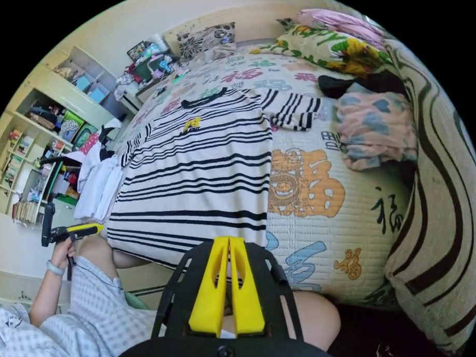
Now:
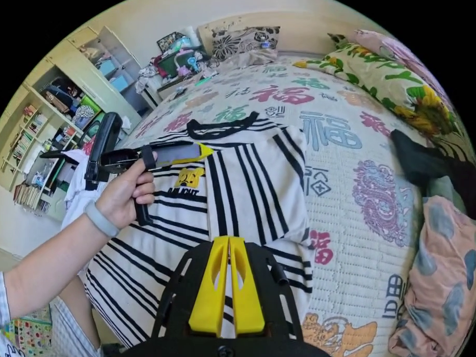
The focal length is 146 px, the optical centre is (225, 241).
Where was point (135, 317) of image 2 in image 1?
[164, 207]
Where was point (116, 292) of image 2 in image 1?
[145, 204]
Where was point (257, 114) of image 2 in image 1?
[226, 88]
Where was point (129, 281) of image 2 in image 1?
[157, 189]
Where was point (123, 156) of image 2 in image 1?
moved
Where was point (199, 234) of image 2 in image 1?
[205, 142]
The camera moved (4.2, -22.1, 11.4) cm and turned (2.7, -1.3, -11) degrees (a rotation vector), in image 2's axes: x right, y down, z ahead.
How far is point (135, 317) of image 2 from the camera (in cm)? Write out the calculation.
Same point in image 1: (164, 207)
Lens distortion: too large to triangulate
Estimated depth ≈ 20.6 cm
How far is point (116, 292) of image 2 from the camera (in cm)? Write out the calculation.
Same point in image 1: (145, 204)
Lens distortion: too large to triangulate
Estimated depth ≈ 23.8 cm
